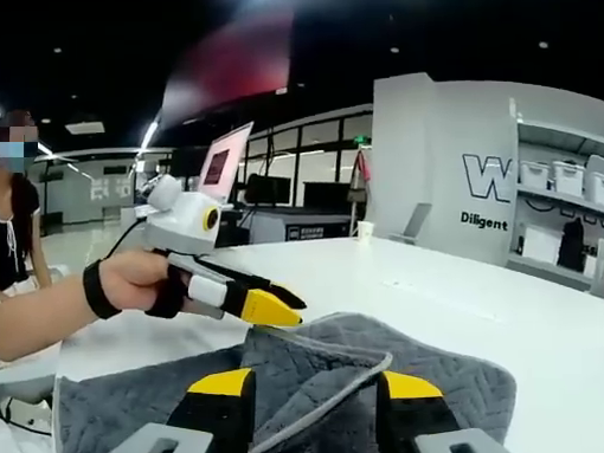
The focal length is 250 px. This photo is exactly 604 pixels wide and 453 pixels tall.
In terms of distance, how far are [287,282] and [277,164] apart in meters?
4.914

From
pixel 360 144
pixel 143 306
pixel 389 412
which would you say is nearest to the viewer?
pixel 389 412

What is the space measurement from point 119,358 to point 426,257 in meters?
0.915

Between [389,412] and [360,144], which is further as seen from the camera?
[360,144]

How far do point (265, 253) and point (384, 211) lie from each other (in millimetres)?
2301

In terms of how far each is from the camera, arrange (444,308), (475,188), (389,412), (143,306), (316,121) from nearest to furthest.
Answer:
(389,412) → (143,306) → (444,308) → (475,188) → (316,121)

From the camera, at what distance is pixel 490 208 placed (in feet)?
6.609

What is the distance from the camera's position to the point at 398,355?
0.708 ft

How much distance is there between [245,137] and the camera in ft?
2.159

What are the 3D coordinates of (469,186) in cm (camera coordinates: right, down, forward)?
(172.4, -47.8, 217.1)

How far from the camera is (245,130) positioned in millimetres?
668

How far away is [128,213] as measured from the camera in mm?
3364

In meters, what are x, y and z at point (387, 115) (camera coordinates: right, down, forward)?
(0.985, -1.340, 2.632)

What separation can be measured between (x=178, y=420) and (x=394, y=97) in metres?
3.170

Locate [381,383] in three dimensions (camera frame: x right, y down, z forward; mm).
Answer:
(34, 65, 86)

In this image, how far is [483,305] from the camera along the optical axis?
0.387 meters

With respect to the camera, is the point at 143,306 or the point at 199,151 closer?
the point at 143,306

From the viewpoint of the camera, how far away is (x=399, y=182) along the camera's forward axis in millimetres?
2588

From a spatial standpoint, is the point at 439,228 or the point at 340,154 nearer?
the point at 439,228

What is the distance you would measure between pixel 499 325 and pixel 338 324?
293mm

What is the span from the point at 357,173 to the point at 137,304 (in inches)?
107.70

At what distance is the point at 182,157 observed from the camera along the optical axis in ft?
8.439

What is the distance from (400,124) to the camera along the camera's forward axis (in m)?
2.534
